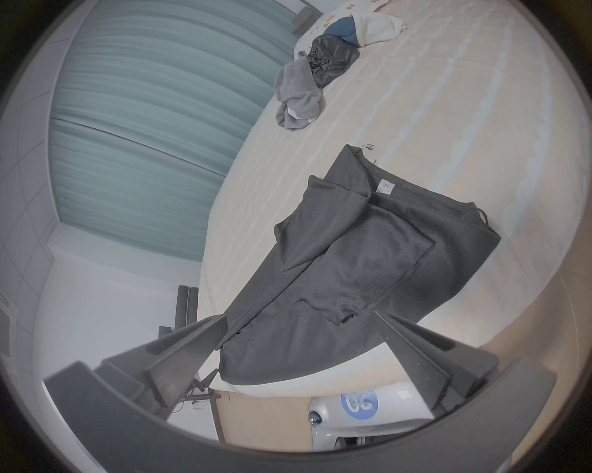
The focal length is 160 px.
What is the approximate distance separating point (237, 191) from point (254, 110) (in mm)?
1009

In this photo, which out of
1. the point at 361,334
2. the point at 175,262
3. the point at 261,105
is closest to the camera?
the point at 361,334

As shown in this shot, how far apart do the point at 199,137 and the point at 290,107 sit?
136.3 centimetres

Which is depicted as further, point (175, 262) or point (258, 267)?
point (175, 262)

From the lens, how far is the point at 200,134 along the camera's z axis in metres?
1.18

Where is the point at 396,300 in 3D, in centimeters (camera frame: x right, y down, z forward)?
(8.9, 5.6, 12.1)

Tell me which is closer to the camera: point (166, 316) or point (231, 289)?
point (231, 289)

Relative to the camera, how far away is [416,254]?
0.12 m

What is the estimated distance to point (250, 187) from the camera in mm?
569

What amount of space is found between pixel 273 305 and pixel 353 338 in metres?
0.15

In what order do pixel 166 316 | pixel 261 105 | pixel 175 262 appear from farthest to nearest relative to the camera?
1. pixel 175 262
2. pixel 166 316
3. pixel 261 105

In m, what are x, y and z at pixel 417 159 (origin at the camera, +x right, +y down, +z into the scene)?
(0.136, -0.087, 0.140)

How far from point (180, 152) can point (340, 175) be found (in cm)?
171.3

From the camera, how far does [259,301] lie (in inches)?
11.66

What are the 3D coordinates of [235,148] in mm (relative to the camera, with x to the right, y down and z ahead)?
(-587, -857, 1373)

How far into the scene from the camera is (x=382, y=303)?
131 mm

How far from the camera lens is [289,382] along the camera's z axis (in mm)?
194

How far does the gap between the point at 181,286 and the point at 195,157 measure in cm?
178.5

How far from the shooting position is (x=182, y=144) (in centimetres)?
117.8

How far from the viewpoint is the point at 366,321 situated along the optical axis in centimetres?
13.7

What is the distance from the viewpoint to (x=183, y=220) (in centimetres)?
173.7

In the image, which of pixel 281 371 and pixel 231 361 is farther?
pixel 231 361

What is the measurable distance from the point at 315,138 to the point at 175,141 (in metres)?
1.58
